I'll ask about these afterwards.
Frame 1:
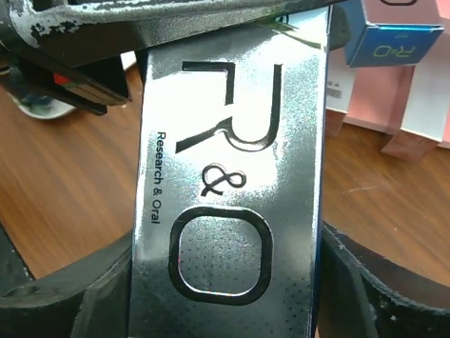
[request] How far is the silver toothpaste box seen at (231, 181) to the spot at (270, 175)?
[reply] A string stretched from the silver toothpaste box seen at (231, 181) to the spot at (270, 175) would measure 1.0 centimeters.
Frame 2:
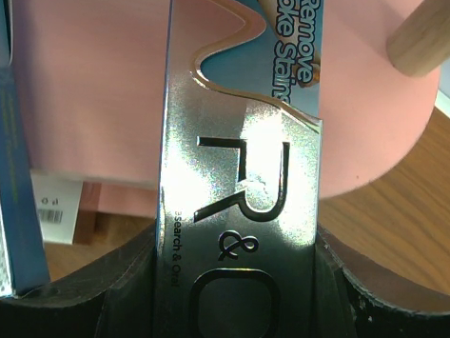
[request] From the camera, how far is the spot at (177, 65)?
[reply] From where the picture was taken, the spot at (177, 65) is about 10.6 centimeters away.
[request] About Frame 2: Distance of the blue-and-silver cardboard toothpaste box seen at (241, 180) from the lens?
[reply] Seen from the camera, the blue-and-silver cardboard toothpaste box seen at (241, 180) lies at a depth of 10.6 centimeters.
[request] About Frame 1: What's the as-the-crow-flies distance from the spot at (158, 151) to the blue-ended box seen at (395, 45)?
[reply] As the crow flies, the spot at (158, 151) to the blue-ended box seen at (395, 45) is 19.2 centimeters.
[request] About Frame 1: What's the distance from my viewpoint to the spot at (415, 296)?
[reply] Along the camera's viewing axis, the spot at (415, 296) is 7.0 centimeters out.
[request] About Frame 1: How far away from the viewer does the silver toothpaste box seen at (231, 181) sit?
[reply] Measured from the camera, the silver toothpaste box seen at (231, 181) is 9.5 centimeters away.
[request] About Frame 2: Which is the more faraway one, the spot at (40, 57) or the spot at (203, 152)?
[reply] Depth comparison of the spot at (40, 57) and the spot at (203, 152): the farther is the spot at (40, 57).
